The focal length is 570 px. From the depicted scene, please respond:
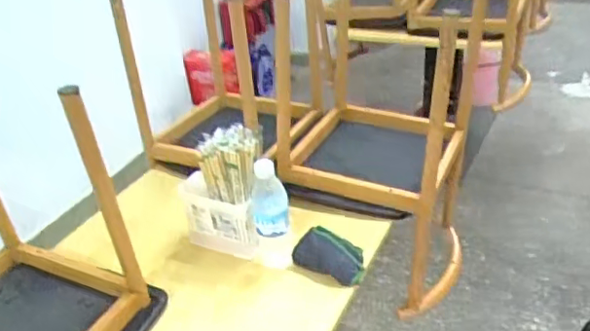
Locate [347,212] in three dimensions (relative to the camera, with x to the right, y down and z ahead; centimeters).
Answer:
(10.1, 9.1, 110.0)

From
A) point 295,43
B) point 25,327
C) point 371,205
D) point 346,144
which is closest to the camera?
point 25,327

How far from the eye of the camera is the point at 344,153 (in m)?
1.310

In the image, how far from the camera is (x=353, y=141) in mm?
1326

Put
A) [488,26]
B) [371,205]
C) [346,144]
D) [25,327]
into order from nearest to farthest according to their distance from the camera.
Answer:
[25,327]
[371,205]
[346,144]
[488,26]

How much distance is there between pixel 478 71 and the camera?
2.396 m

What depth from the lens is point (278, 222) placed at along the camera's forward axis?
0.941 m

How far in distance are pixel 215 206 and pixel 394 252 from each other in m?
1.191

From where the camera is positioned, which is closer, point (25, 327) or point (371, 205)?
point (25, 327)

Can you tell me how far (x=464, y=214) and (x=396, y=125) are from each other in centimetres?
92.5

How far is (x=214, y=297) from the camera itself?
0.936m

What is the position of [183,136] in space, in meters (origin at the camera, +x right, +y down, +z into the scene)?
(-0.288, -0.074, 1.465)

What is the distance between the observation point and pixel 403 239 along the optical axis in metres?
2.012

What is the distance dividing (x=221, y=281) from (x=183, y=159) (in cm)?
35.8

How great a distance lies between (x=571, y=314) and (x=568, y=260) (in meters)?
0.236

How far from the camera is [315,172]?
1116 millimetres

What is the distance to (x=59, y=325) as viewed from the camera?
2.963 feet

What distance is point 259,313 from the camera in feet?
3.106

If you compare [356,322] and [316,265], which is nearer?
[316,265]

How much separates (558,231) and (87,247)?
1567mm

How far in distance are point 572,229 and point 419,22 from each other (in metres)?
0.903

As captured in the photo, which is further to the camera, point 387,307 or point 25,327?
point 387,307

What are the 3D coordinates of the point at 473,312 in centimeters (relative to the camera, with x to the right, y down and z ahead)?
(54.8, 45.3, 174.4)
